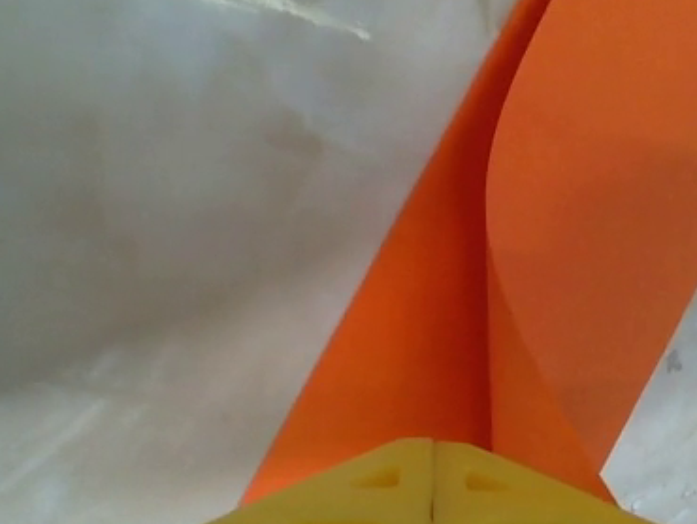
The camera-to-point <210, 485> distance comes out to 12.7 centimeters.
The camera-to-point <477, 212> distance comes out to 13.2 centimeters.
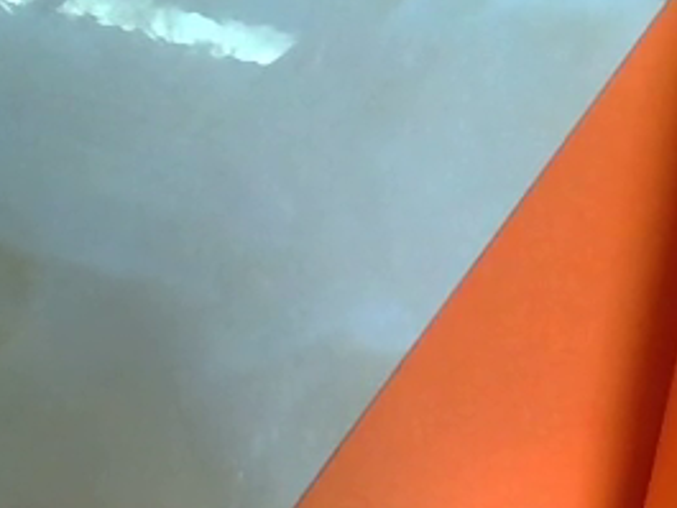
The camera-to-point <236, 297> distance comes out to 7.3 centimeters.
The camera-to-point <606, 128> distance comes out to 9.0 centimeters.
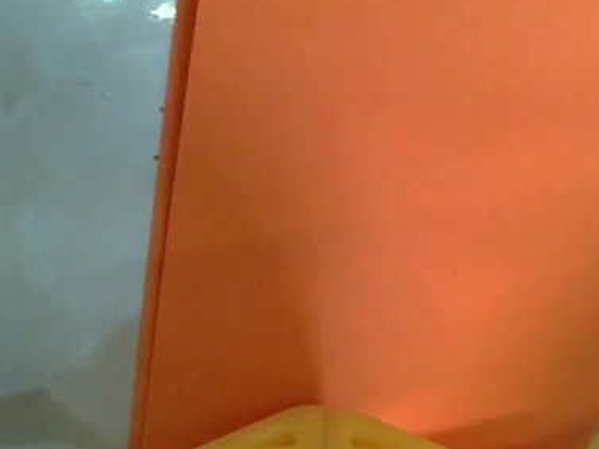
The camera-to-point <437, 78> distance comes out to 8.4 centimeters.
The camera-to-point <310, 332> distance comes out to 8.9 centimeters.
